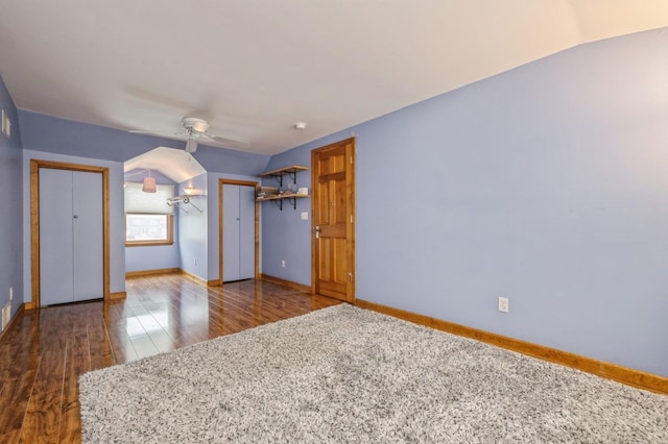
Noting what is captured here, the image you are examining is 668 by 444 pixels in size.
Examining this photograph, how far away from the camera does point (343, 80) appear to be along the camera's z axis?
2.71 meters

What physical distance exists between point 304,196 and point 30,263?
11.9ft

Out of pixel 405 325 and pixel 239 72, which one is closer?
pixel 239 72

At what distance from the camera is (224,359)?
7.65 feet

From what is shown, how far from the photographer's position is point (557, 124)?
2307 mm

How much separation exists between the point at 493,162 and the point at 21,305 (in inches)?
218

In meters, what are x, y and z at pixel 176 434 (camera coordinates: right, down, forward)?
(-0.80, 1.08, 1.49)

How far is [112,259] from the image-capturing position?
14.1 feet

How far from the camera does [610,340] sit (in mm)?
2090

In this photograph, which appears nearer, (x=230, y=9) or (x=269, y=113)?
(x=230, y=9)

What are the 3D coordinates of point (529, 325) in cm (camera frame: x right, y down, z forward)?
(163, 87, 244)

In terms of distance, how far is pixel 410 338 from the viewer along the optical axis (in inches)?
107

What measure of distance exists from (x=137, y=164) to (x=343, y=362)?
527 cm

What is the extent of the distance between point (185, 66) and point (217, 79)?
0.29 m

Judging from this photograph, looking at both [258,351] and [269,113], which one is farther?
[269,113]

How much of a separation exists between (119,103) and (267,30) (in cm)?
216

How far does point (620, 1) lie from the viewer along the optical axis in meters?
1.73

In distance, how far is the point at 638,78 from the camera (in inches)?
78.4

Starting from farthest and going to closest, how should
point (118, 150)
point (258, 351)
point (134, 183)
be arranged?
point (134, 183) > point (118, 150) > point (258, 351)

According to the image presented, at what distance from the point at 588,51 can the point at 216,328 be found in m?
4.00

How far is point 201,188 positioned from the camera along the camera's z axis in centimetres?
540

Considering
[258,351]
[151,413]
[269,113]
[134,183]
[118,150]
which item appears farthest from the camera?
[134,183]

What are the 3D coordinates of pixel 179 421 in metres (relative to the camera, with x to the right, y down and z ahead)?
(-0.84, 1.08, 1.58)
